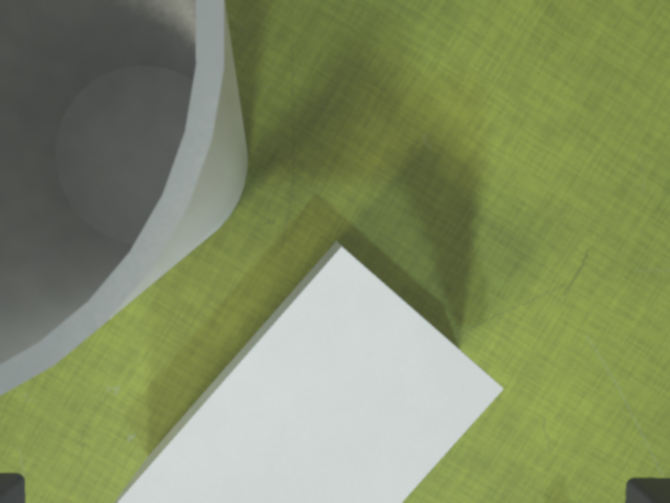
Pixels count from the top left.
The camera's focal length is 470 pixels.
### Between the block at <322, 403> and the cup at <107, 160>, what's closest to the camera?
the block

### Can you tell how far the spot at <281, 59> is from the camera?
5.9 in

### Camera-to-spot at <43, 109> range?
5.4 in

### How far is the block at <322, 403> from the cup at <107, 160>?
3.9 in

